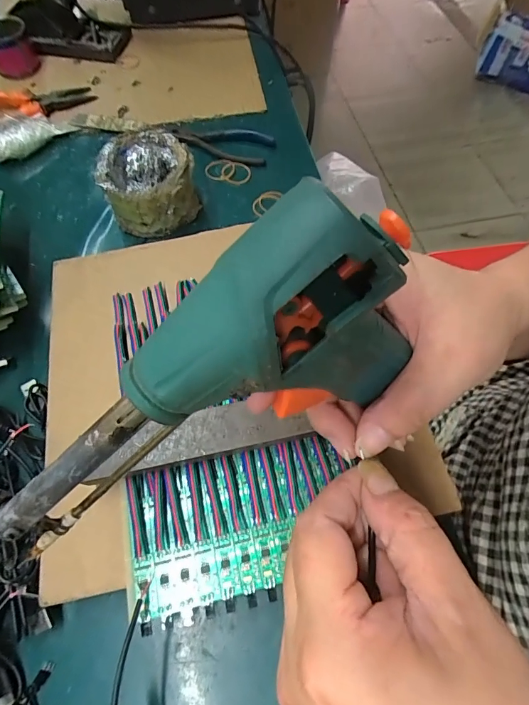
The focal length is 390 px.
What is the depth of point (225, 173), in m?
0.430
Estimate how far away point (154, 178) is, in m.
0.346
